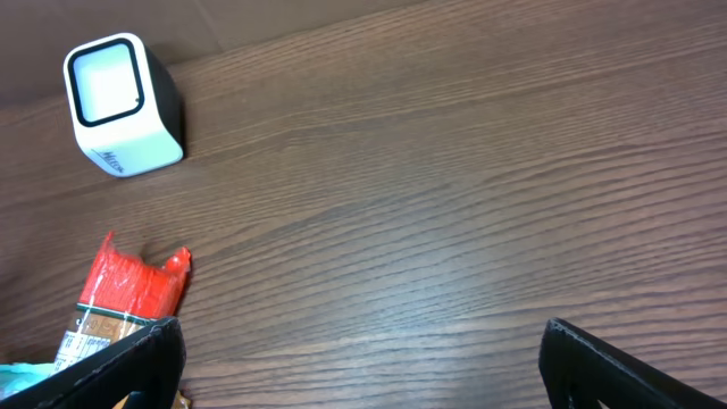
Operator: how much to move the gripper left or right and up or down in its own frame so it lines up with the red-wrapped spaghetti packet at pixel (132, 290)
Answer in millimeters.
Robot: left 190, then down 121
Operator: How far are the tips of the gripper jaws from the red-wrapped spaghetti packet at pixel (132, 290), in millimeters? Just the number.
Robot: 284
